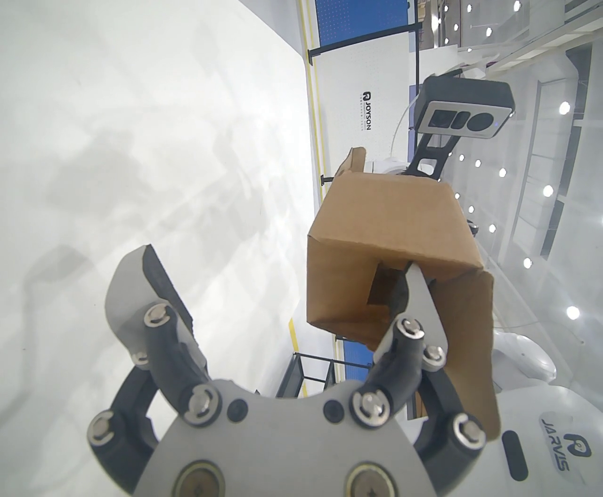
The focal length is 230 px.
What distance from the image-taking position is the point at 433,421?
0.067m

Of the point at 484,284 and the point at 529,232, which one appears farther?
the point at 529,232

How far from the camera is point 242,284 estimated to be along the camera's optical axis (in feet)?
1.160

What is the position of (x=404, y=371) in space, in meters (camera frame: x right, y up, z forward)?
(0.036, -0.037, 0.069)

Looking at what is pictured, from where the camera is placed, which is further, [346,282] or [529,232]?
[529,232]

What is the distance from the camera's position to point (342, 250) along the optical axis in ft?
0.388

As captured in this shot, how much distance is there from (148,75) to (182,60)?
53mm

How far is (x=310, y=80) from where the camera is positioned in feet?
8.337

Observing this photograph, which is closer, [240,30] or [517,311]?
[240,30]

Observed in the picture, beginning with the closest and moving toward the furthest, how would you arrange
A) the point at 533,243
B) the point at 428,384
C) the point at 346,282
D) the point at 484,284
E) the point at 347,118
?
the point at 428,384 → the point at 484,284 → the point at 346,282 → the point at 347,118 → the point at 533,243

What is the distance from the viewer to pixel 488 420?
0.084 meters

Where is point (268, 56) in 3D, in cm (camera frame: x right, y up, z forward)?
(-3.4, 34.3, 37.8)

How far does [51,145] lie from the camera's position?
0.128m

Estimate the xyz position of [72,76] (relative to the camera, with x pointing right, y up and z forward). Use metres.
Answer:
(-0.142, 0.116, 0.132)

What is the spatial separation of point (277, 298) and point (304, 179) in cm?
32.0

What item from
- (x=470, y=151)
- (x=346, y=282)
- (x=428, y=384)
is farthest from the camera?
(x=470, y=151)

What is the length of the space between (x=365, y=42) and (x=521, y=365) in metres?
3.058

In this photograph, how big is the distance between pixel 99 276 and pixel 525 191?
5.822m

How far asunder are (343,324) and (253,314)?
0.849 ft

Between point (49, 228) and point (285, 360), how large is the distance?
2230 mm

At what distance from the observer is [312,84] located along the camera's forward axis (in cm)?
258.0

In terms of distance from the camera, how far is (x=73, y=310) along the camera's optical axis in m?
0.146

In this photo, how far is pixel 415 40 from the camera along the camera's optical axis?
208.1 centimetres
